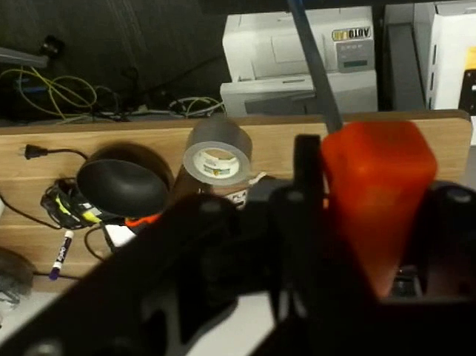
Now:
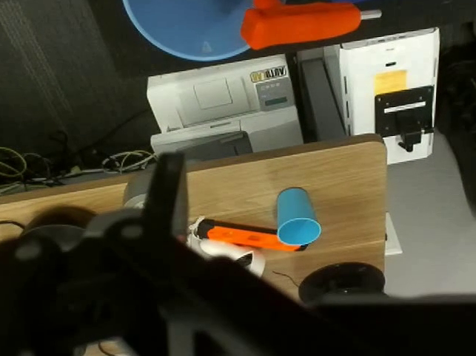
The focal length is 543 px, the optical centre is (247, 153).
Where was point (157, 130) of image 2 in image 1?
[228, 78]
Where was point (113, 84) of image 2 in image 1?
[190, 26]
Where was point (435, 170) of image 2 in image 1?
out of view
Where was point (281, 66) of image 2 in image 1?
[366, 27]
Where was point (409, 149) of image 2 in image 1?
out of view
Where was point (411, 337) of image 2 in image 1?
on the gripper
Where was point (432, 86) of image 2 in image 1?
out of view
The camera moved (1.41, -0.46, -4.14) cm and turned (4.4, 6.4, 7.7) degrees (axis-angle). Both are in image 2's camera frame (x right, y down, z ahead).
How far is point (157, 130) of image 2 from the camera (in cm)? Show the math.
In image 1: (228, 78)
Lens distortion: small
Corrected for the turn = (228, 78) rotated by (-4.4, -6.4, -7.7) degrees = (160, 127)
Shift in x = 160 - 157 = 3 px, too small to triangulate
Depth by eye ≈ 176.1 cm
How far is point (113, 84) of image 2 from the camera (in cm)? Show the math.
In image 1: (190, 26)
Lens distortion: small
Corrected for the turn = (190, 26) rotated by (-4.4, -6.4, -7.7) degrees = (115, 80)
Shift in y = 80 - 84 = -4 px, too small to triangulate
Depth by eye ≈ 164.7 cm
